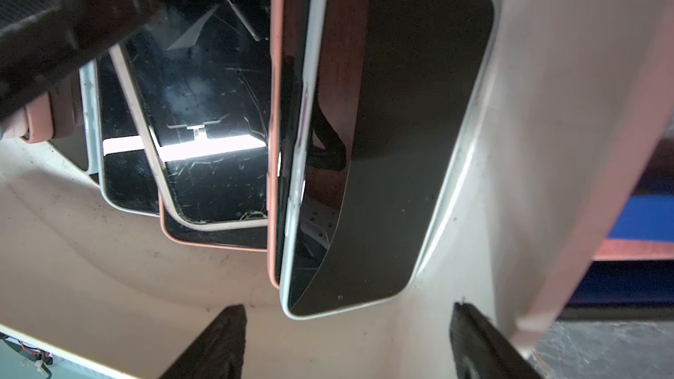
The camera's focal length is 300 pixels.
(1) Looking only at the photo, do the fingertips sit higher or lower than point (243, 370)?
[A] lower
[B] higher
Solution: B
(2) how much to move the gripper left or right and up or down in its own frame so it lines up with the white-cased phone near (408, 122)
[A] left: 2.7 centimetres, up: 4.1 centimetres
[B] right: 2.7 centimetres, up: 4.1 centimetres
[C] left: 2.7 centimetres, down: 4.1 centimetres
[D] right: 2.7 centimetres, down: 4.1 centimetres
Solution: B
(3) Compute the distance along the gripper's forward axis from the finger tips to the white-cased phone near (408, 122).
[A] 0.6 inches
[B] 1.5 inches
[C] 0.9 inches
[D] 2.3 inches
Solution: D
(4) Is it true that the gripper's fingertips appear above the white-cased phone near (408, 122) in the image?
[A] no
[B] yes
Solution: A
